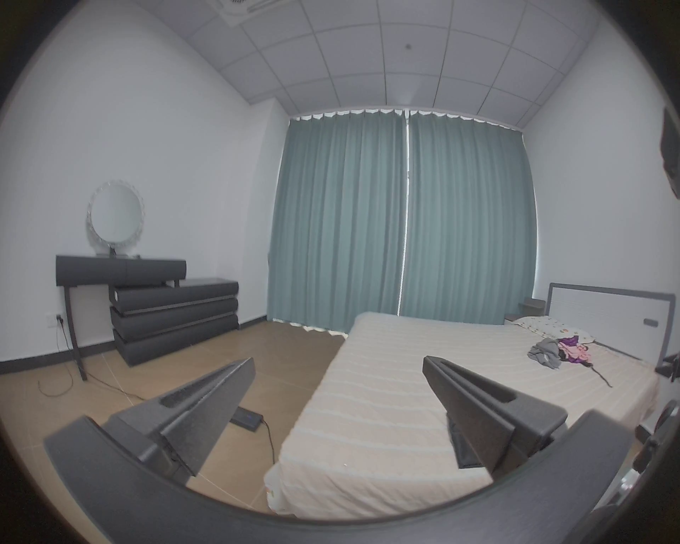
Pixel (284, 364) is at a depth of 1328 millimeters.
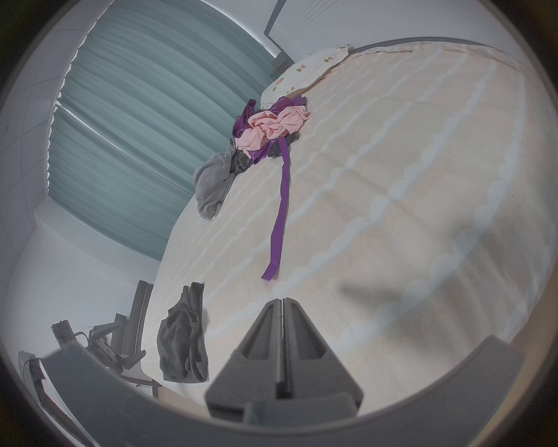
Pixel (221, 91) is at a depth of 1075 millimeters.
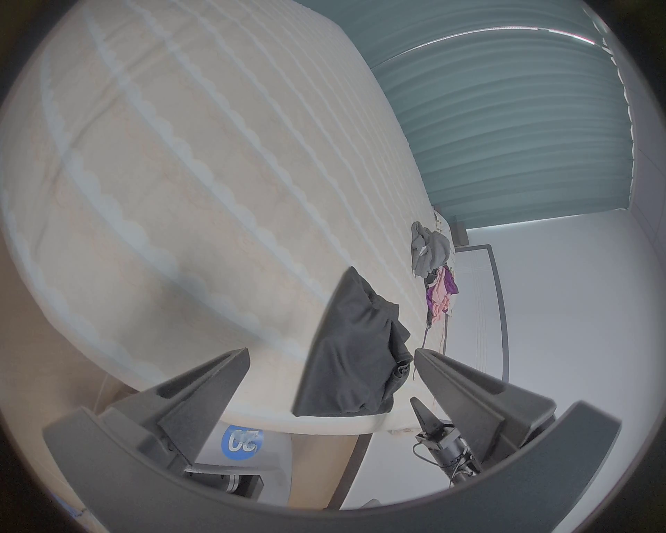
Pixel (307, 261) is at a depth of 215 millimeters.
